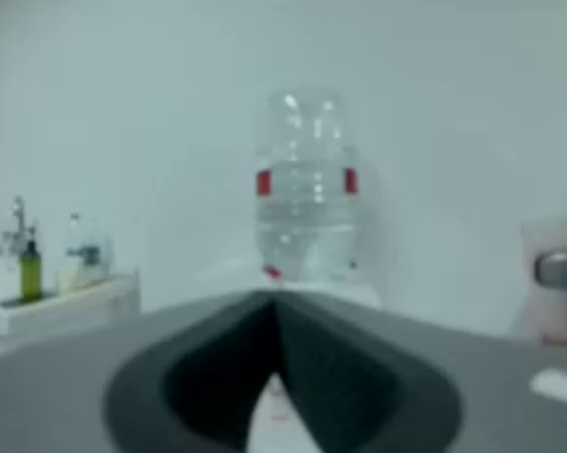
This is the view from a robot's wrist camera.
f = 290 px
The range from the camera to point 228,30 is 89.6 cm.
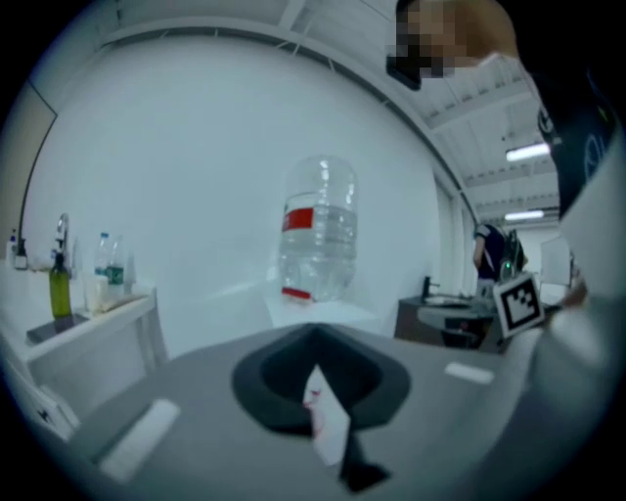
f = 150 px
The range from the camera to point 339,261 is 38.3 cm.
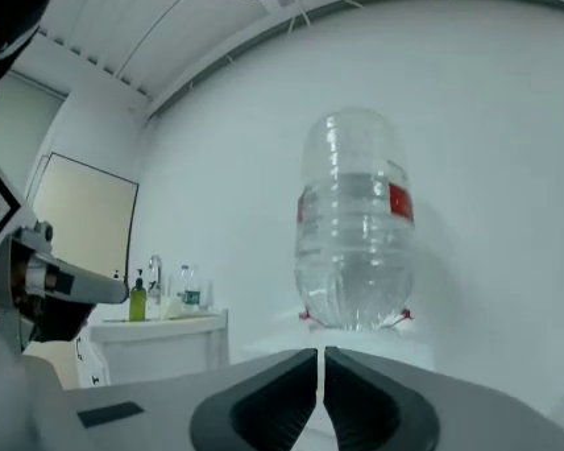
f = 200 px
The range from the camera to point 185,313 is 67.6 cm.
